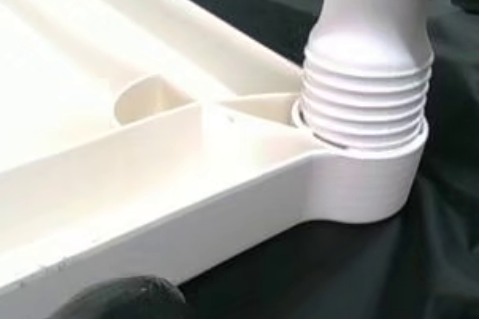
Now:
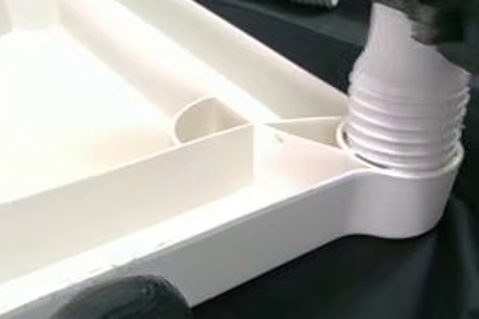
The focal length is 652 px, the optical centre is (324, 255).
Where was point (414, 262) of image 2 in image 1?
[378, 247]
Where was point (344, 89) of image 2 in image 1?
[300, 63]
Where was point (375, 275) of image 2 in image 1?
[338, 260]
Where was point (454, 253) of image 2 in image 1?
[420, 235]
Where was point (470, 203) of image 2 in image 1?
[435, 181]
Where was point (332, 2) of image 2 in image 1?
out of view
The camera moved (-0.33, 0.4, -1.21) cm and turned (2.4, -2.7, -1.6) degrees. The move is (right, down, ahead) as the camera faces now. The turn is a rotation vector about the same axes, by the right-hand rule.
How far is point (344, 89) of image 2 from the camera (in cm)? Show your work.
Same point in image 1: (300, 63)
Lens distortion: small
Corrected for the turn = (300, 63) rotated by (-2.4, 2.7, 1.6) degrees = (336, 92)
Parallax in x = 336 − 344 = -8 px, too small to triangulate
Depth by eye ≈ 32.5 cm
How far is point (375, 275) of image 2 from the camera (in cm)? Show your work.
Same point in image 1: (338, 260)
Lens distortion: small
Corrected for the turn = (338, 260) rotated by (-2.4, 2.7, 1.6) degrees = (368, 288)
Parallax in y = 288 − 275 = 13 px
Pixels from centre = 288 − 255 = 33 px
Depth = (focal length × move down − pixels from centre × move ahead) ÷ parallax = (652 × 0.4 − 33 × (-1.21)) ÷ 13 = (260.8 − (-39.93)) ÷ 13 = 300.73 ÷ 13 = 23.1 cm
